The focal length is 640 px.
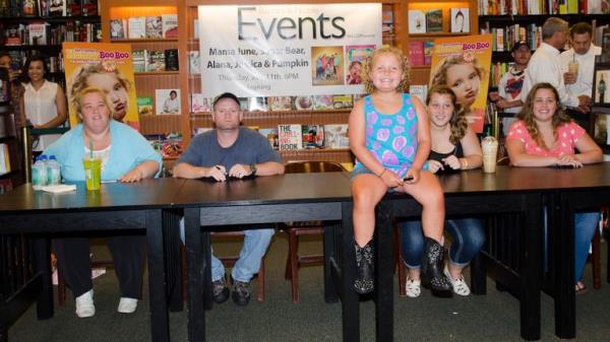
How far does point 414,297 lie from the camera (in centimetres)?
350

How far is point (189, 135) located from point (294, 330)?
317 cm

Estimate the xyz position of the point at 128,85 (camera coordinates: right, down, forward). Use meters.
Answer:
(-1.48, -0.72, 5.38)

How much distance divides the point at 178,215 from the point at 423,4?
3.77 meters

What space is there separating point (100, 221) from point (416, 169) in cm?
131

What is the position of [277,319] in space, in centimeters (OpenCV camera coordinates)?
(-14, 75, 325)

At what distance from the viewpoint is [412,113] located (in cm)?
284

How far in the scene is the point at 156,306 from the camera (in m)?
2.65

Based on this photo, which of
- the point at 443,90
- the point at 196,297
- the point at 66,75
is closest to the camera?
the point at 196,297

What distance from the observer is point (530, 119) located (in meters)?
3.47

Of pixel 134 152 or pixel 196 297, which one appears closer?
pixel 196 297

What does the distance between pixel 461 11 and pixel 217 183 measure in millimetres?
3777

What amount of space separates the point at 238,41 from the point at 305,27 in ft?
2.03

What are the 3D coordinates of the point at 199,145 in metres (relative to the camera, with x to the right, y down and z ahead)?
(-0.59, -0.14, 3.58)

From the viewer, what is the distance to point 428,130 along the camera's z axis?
9.45 feet

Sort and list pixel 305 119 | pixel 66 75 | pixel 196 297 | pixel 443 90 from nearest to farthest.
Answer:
pixel 196 297
pixel 443 90
pixel 66 75
pixel 305 119

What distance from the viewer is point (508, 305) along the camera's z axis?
3.35 meters

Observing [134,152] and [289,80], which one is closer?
[134,152]

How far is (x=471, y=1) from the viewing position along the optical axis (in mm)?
6062

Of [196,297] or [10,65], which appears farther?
[10,65]

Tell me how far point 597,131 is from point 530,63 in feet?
4.18

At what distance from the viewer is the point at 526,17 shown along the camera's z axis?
264 inches

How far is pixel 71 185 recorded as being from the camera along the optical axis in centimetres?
307
